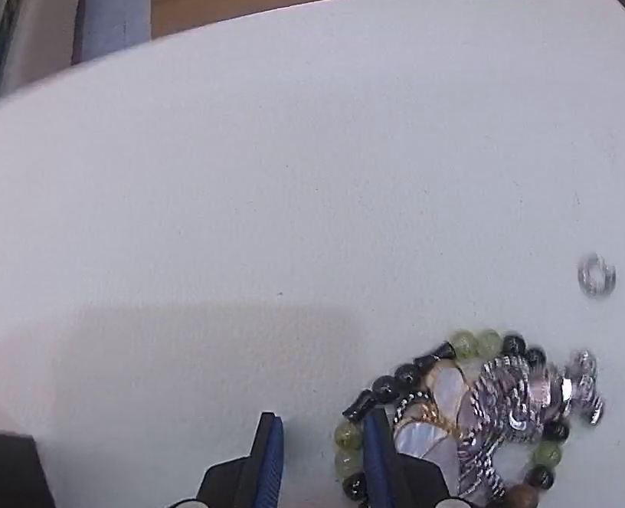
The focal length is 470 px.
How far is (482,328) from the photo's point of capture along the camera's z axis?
0.431 feet

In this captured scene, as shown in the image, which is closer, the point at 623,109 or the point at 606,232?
the point at 606,232

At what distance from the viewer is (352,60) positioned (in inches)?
6.94

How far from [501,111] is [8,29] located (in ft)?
2.068

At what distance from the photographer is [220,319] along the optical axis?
136 mm

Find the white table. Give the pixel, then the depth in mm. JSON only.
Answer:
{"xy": [250, 208], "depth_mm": 151}

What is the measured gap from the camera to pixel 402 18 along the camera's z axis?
0.187 m

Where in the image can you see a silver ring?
[597,275]

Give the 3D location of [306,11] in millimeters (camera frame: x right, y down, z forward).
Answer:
(-3, -108, 191)

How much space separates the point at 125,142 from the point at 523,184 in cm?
14.5

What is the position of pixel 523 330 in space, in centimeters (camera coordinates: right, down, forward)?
(6.3, 2.2, 13.0)

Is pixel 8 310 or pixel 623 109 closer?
pixel 8 310

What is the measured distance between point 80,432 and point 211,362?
4.8 centimetres

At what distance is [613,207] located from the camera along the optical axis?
0.146m

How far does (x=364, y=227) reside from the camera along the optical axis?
146 millimetres

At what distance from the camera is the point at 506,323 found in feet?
0.432

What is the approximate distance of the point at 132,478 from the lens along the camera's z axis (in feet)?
0.387

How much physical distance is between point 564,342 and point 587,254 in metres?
0.033

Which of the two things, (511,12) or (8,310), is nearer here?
(8,310)
